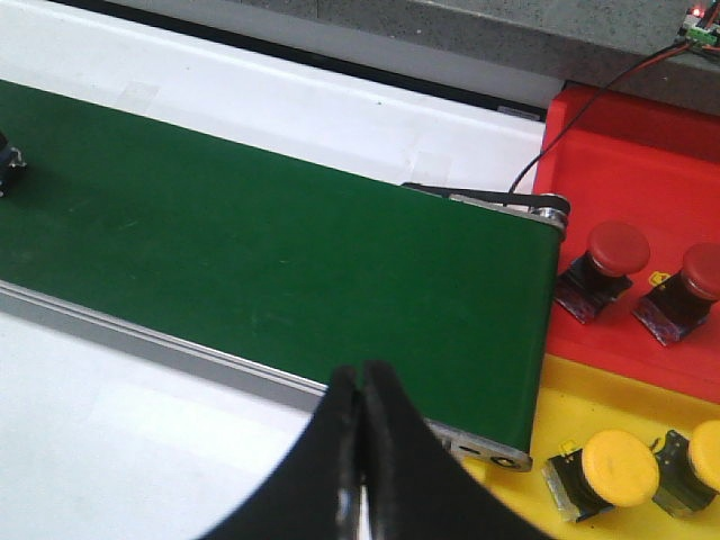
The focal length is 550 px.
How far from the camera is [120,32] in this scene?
55.3 cm

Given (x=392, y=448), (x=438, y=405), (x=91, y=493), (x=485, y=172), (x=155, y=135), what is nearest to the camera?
(x=392, y=448)

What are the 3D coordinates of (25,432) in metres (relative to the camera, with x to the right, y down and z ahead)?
(-0.212, 0.112, 0.358)

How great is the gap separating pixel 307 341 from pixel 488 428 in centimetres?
11.0

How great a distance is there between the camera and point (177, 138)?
0.393m

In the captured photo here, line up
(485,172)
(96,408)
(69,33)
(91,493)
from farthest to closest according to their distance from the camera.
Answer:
1. (69,33)
2. (485,172)
3. (96,408)
4. (91,493)

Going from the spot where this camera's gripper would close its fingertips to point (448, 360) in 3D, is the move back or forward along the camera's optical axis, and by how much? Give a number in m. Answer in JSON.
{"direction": "forward", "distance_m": 0.199}

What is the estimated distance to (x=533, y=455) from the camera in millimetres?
355

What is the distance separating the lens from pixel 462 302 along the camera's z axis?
1.098 ft

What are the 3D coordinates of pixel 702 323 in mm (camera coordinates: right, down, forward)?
(247, 47, 399)

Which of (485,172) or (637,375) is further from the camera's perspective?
(485,172)

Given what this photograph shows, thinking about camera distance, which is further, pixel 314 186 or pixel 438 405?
pixel 314 186

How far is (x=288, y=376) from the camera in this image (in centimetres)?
31.2

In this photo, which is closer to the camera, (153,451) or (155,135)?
(153,451)

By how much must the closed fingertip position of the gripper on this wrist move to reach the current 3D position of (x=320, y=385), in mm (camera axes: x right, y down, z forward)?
(-23, 39, 192)

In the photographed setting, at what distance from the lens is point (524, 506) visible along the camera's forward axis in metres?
0.339

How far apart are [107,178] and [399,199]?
0.197 m

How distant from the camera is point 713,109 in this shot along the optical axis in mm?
431

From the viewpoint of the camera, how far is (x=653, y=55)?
41.0cm

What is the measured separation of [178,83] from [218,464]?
34.6 cm

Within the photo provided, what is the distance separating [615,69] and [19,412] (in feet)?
1.608

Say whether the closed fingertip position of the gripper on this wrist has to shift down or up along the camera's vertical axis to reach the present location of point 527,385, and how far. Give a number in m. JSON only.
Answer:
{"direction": "down", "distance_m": 0.039}

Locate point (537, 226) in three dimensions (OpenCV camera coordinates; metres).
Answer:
(0.118, -0.020, 0.361)

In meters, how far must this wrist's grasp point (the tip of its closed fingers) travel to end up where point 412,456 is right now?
0.040

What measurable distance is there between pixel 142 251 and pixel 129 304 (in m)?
0.037

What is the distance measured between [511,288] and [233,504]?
214 millimetres

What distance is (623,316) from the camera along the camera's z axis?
403mm
